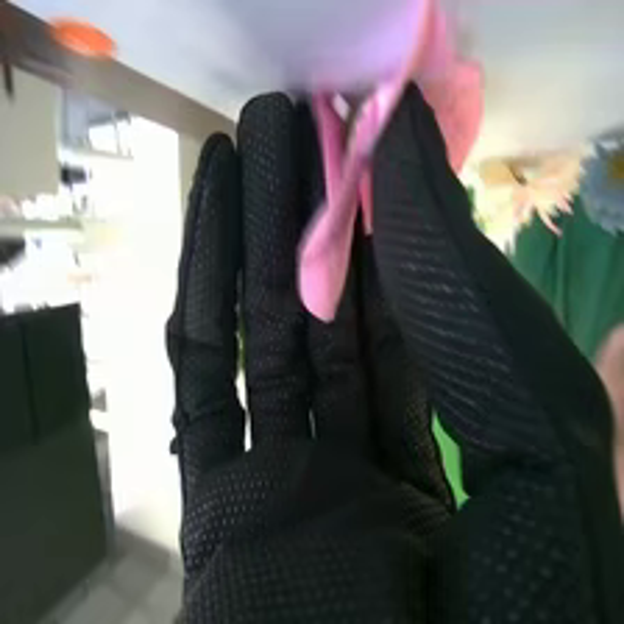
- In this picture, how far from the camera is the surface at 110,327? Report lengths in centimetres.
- ~275.3 centimetres.
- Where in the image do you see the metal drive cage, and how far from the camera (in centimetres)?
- Metal drive cage not visible.
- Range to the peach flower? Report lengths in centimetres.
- ~19.7 centimetres.
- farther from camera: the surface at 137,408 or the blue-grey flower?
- The surface at 137,408.
